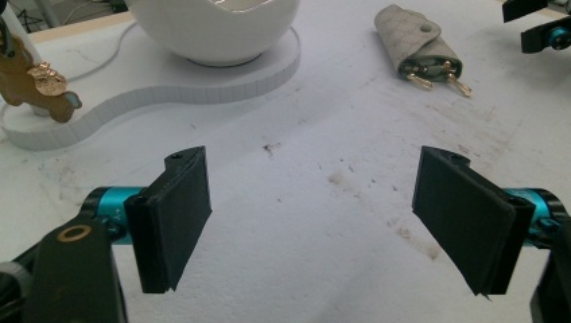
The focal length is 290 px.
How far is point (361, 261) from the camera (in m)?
0.151
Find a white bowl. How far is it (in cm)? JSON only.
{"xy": [218, 31], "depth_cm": 19.8}
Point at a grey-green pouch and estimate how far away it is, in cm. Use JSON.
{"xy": [424, 59], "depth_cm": 26.4}
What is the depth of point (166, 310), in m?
0.129
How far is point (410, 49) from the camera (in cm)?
26.1
